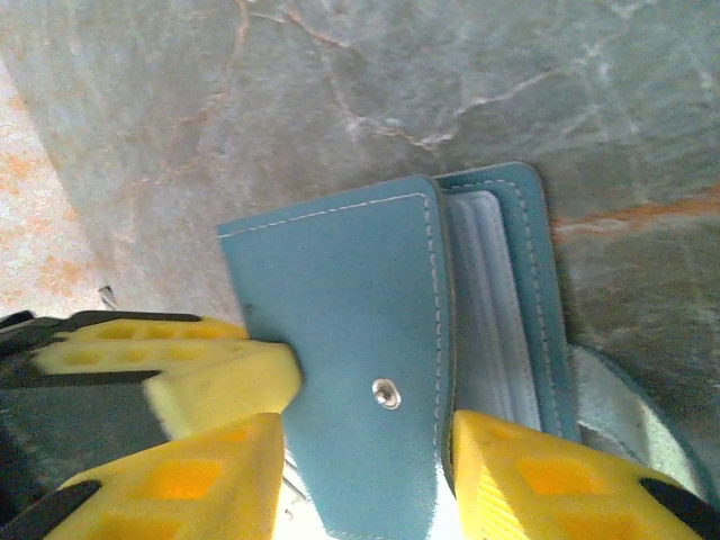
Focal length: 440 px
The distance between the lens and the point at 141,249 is 33.9 cm.
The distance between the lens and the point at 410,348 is 10.3 cm.
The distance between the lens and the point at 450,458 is 9.7 cm.
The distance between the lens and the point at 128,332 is 13.3 cm.
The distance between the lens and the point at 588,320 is 9.2 cm.
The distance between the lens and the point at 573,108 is 7.7 cm.
